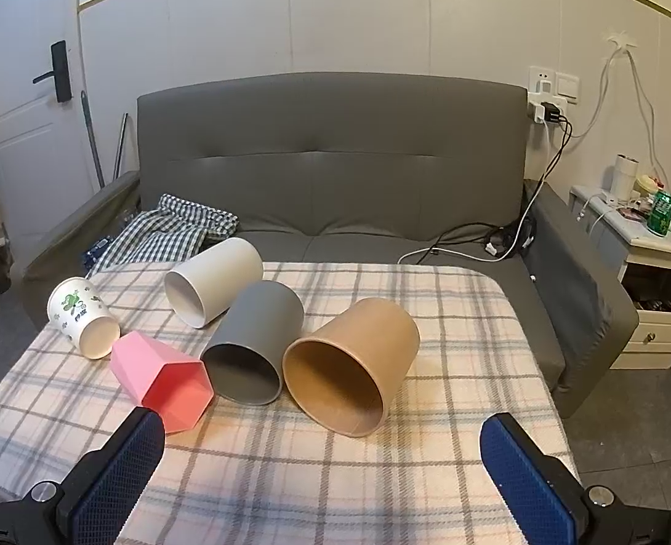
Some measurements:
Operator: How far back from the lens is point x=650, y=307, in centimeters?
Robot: Close to 89.1 cm.
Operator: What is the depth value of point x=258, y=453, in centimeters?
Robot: Approximately 26.3 cm.
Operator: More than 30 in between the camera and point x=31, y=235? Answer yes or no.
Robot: Yes.
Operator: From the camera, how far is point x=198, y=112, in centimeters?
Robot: Looks like 99.1 cm.
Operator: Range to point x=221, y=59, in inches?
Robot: 39.1 in or so.
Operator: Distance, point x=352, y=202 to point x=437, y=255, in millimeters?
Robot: I get 270 mm.
